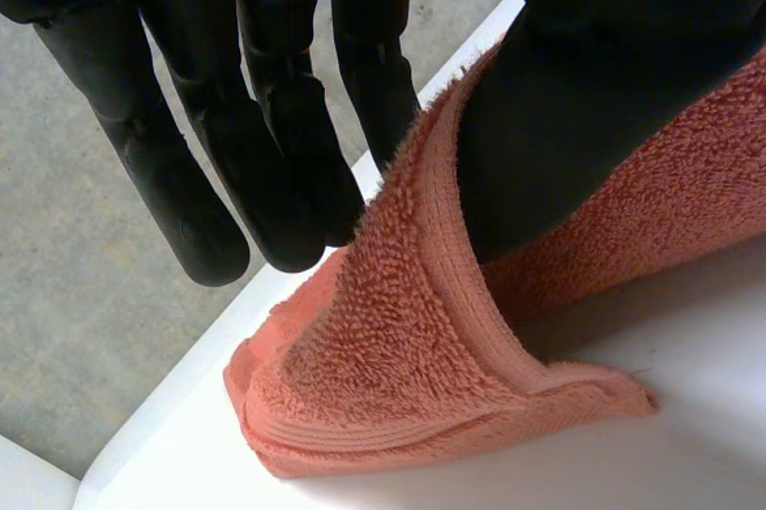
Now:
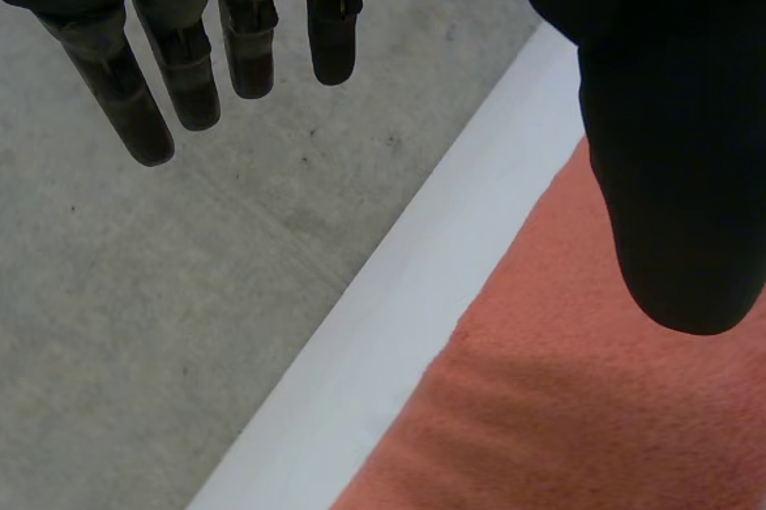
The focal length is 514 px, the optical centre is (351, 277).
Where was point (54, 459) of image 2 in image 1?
[84, 282]
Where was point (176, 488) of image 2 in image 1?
[191, 320]
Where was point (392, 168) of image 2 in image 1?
[419, 39]
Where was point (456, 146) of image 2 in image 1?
[487, 22]
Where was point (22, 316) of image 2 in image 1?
[55, 148]
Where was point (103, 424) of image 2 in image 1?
[128, 256]
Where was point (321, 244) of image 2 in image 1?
[341, 110]
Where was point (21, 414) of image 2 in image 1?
[55, 238]
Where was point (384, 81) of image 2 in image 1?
out of view
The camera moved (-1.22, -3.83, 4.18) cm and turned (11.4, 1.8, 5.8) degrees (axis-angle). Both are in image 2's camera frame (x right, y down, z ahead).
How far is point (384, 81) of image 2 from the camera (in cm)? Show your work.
Same point in image 1: out of view, so can't triangulate
Depth ≈ 73.7 cm
